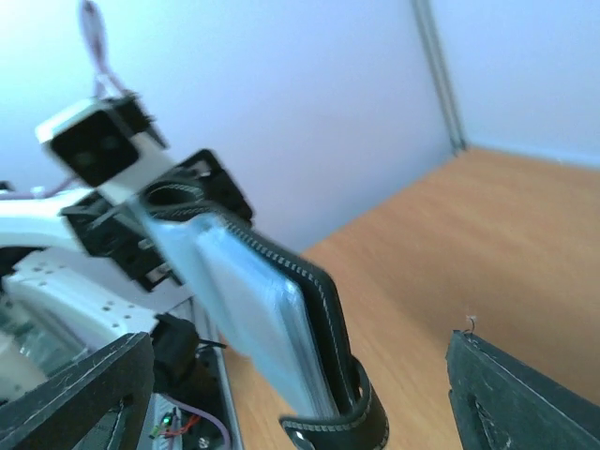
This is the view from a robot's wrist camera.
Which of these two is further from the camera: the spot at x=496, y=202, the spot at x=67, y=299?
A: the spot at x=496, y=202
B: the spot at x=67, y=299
A
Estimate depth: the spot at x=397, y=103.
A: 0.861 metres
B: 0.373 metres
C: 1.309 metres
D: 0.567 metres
A
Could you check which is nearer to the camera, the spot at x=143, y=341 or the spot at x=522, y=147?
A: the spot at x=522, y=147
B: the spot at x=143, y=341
B
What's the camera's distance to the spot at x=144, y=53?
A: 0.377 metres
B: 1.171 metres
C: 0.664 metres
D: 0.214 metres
C
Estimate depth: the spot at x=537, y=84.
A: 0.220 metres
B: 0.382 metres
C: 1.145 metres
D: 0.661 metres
D
